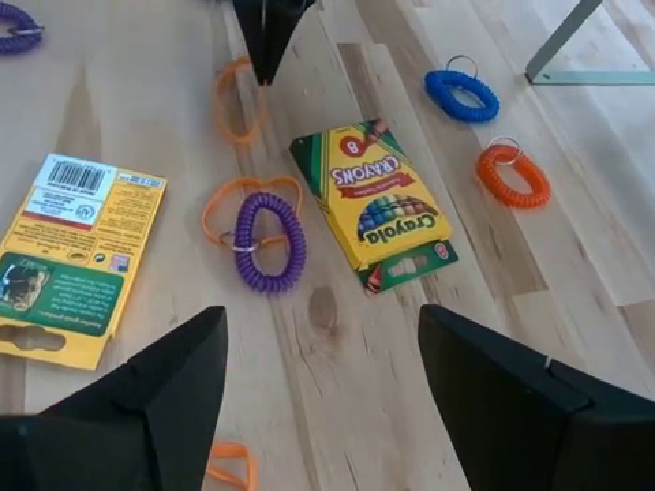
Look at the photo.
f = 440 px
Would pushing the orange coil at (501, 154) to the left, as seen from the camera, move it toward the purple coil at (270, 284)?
Yes
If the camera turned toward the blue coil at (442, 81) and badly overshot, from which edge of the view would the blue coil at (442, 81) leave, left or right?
Left
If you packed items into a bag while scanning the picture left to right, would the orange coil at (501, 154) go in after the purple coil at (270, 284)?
Yes
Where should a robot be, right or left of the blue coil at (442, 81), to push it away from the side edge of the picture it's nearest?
Right
